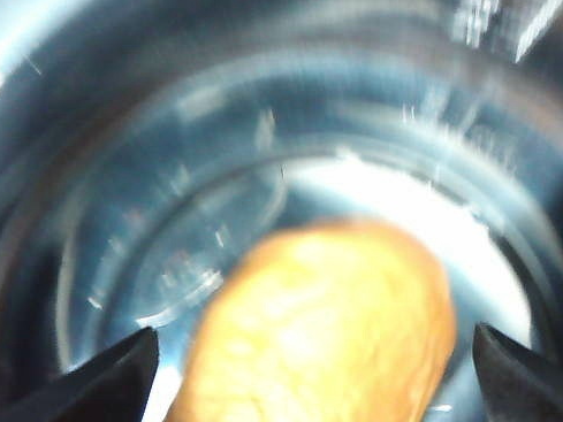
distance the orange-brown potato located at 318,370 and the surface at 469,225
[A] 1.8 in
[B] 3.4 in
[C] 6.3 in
B
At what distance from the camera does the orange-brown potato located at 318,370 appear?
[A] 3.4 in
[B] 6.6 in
A
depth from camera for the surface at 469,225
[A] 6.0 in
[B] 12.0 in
A
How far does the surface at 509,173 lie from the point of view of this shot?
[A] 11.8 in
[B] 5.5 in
B
